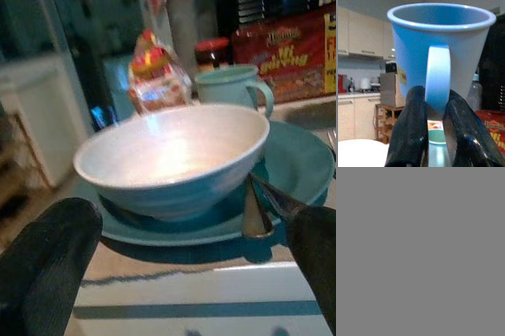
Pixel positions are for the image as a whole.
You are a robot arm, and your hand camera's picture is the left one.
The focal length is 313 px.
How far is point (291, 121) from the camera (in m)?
0.421
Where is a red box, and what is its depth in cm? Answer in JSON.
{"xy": [298, 48], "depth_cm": 46.2}
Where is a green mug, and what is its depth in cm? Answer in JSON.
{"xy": [232, 87], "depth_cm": 38.1}
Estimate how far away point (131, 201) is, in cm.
21.2
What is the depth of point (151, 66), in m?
0.506
